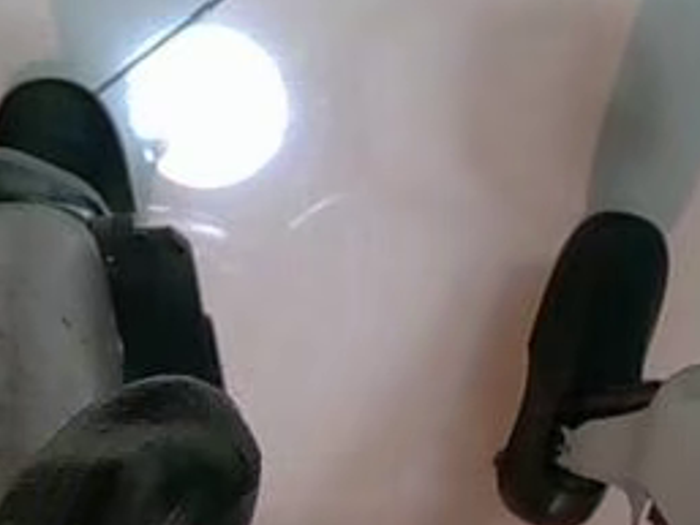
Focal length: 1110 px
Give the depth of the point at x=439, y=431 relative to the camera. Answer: The point at x=439, y=431 sits about 0.678 meters away.
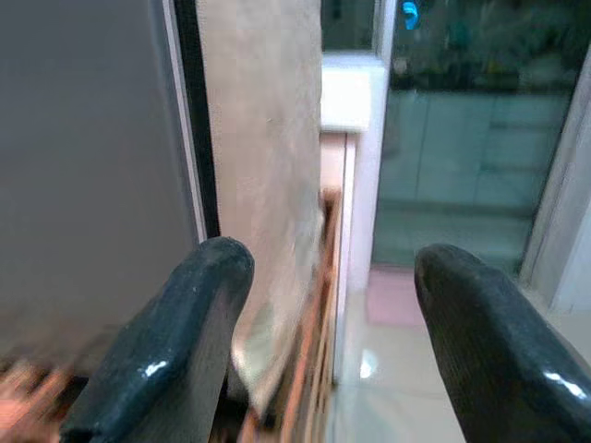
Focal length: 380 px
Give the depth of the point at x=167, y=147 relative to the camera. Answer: The point at x=167, y=147 sits about 0.210 meters away.
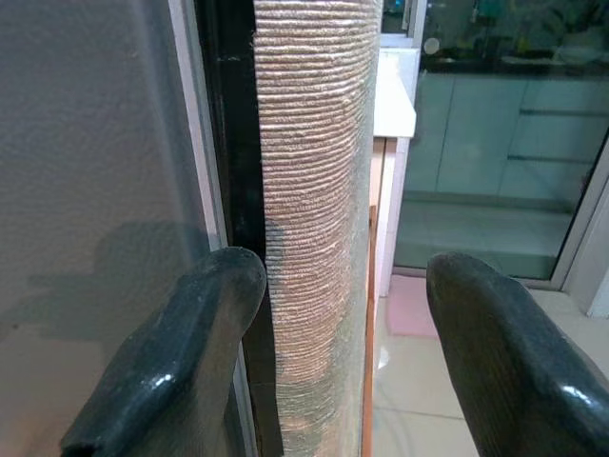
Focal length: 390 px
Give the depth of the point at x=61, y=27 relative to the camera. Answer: The point at x=61, y=27 sits about 0.081 meters away.
